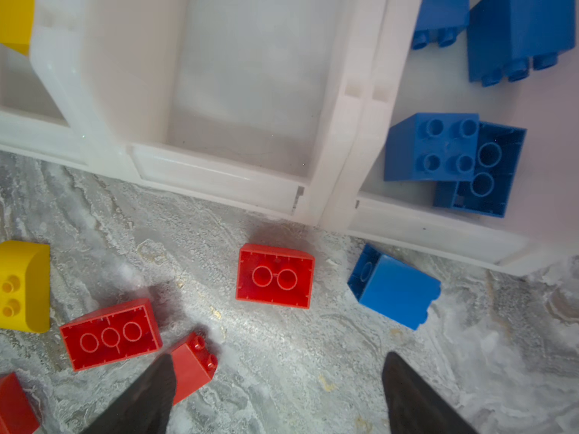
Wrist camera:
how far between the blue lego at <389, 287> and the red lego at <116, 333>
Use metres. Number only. 0.181
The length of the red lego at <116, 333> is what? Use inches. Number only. 2.6
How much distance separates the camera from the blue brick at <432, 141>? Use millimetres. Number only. 131
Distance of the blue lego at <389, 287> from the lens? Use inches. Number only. 5.9
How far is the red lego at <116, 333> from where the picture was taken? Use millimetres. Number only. 175
